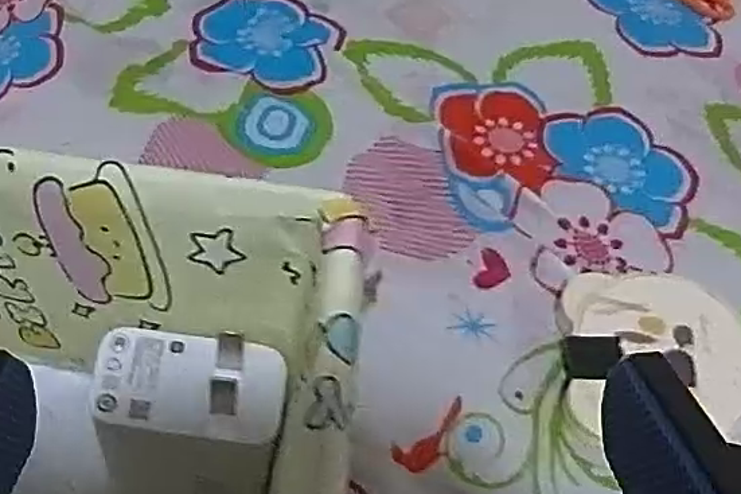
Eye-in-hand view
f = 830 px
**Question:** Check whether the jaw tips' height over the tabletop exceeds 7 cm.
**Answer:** yes

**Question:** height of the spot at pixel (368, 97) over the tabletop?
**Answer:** 0.0 cm

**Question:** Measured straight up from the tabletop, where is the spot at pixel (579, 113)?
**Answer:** 0.0 cm

